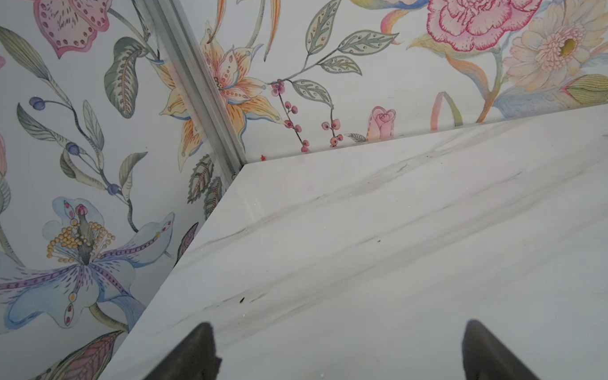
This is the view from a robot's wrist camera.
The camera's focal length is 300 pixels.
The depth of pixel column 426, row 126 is 477 millimeters.
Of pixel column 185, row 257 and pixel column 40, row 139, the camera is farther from pixel column 185, row 257.
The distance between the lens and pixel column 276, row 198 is 420 millimeters.
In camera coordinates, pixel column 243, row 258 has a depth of 344 millimeters.
